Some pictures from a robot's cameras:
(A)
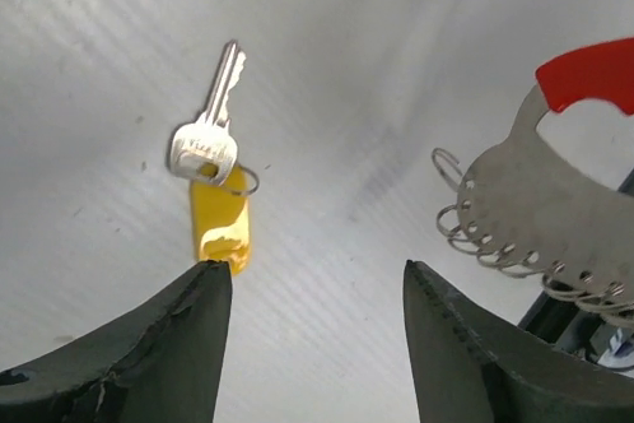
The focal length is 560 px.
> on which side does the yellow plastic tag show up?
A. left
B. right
A
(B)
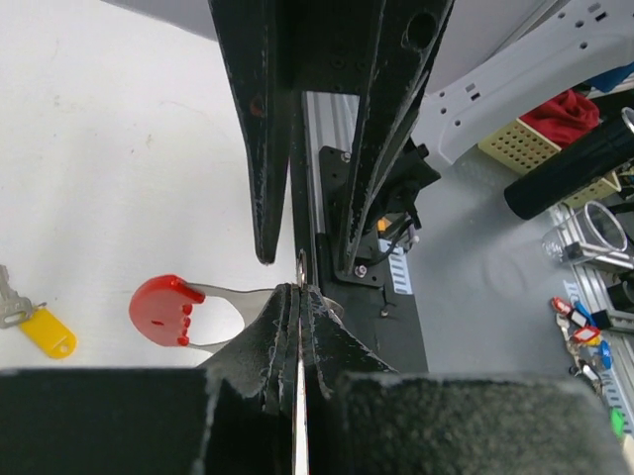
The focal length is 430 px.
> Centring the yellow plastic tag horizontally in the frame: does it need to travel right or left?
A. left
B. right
B
